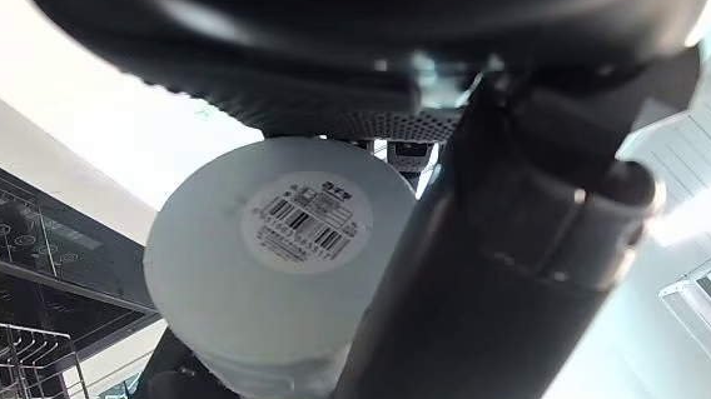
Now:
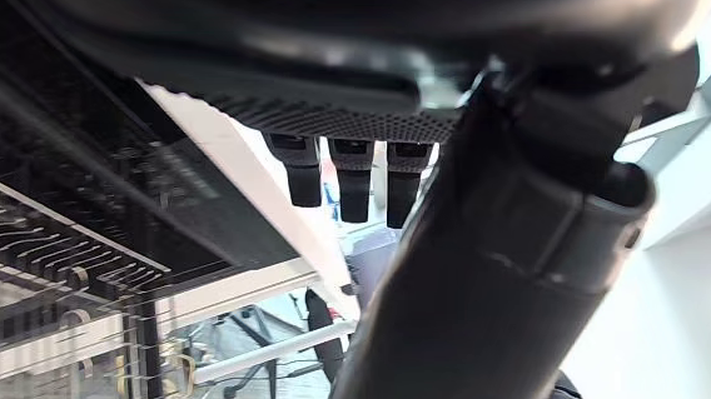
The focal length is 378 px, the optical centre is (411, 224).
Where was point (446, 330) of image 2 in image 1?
on the gripper
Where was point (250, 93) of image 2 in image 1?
on the gripper
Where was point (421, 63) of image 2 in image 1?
on the gripper
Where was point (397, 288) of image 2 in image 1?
on the gripper
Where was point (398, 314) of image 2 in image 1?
on the gripper
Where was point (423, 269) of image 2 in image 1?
on the gripper
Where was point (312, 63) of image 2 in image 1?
on the gripper
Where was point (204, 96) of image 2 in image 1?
on the gripper
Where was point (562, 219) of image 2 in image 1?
on the gripper
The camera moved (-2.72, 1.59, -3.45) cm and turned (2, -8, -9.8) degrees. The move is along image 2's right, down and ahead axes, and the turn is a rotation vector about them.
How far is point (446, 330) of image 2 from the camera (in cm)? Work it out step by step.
Same point in image 1: it moves with the camera, so can't triangulate
Estimated depth ≈ 6.1 cm
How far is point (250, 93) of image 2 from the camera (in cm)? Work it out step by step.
Same point in image 1: it moves with the camera, so can't triangulate
Estimated depth ≈ 5.8 cm
